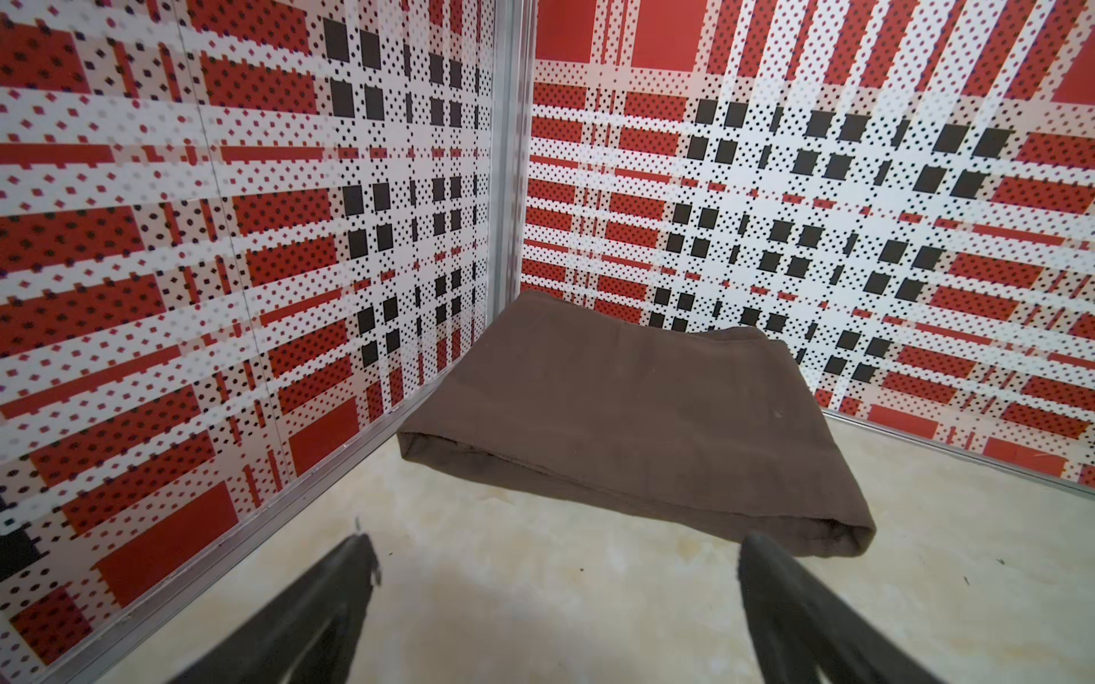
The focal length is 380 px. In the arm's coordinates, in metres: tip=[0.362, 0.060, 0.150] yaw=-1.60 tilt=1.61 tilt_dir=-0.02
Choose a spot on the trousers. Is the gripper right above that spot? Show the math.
Trousers: at (640, 426)
Spot straight below the gripper: below the image
Gap right in the image ~ 0.087 m
Gap up in the image ~ 0.205 m
Image right, in the arm's axes = (cos(yaw), sin(yaw)) = (cos(-1.60), sin(-1.60)) = (-0.029, -1.000)
Image up, in the arm's axes = (-sin(yaw), cos(yaw)) = (1.000, -0.029)
Move = gap right * image right + gap up * image up = 0.087 * (-0.029, -1.000) + 0.205 * (1.000, -0.029) = (0.202, -0.093) m
New position = tip + move = (0.362, 0.060) + (0.202, -0.093) = (0.564, -0.033) m
Distance to move = sqrt(0.202**2 + (-0.093)**2) = 0.222 m
Lined up (within 0.02 m)? 0.222 >= 0.02, so no
